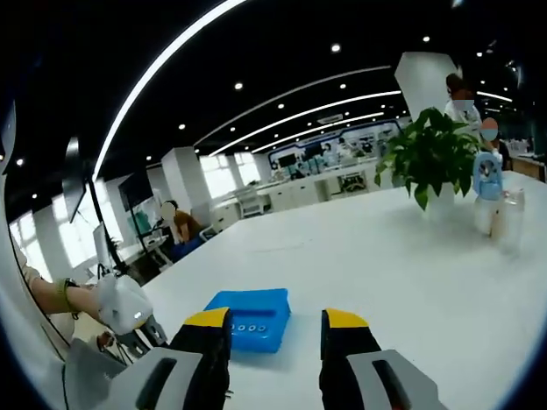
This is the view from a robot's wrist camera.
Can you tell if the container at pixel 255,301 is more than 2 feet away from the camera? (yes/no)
No
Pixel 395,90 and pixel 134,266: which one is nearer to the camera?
Pixel 134,266
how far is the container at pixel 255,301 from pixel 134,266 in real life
9.0 feet
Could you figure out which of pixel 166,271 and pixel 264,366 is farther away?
Pixel 166,271
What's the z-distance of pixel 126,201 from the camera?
5.2 feet
